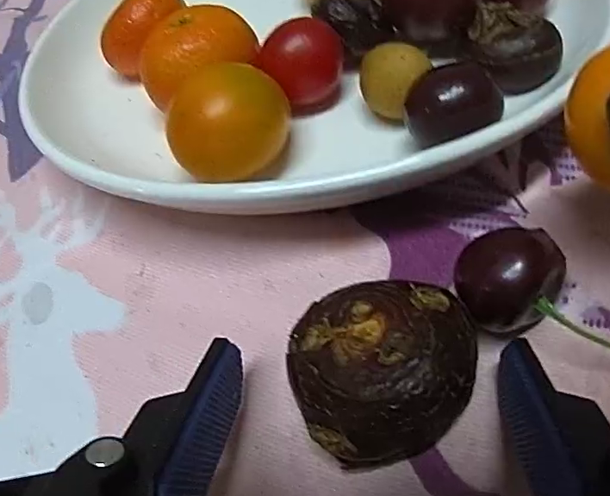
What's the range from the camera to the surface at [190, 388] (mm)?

101 mm

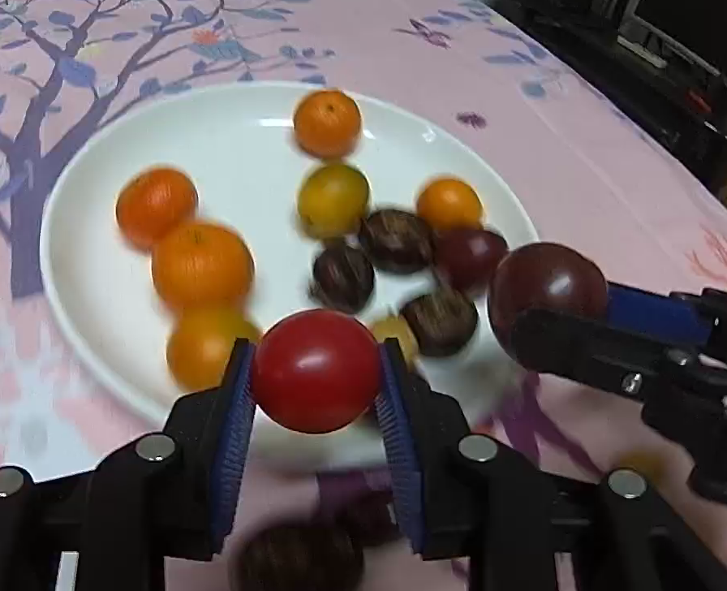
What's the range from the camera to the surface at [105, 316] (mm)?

200 mm

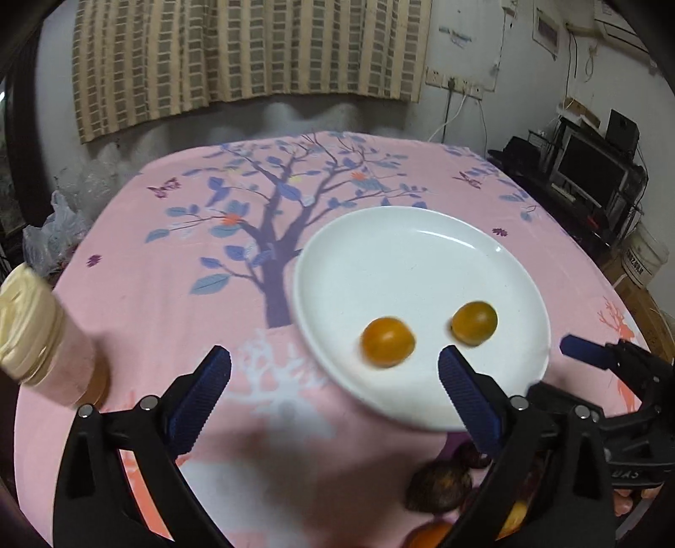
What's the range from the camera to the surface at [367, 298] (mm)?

238 mm

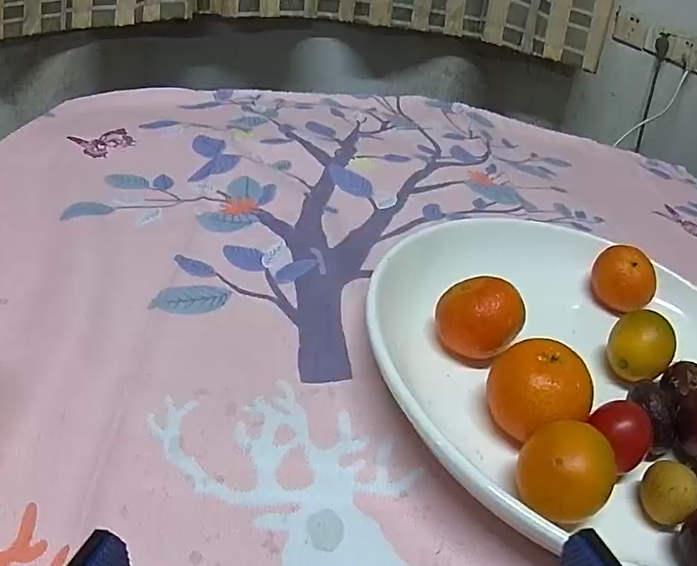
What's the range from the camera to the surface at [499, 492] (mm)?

148 mm

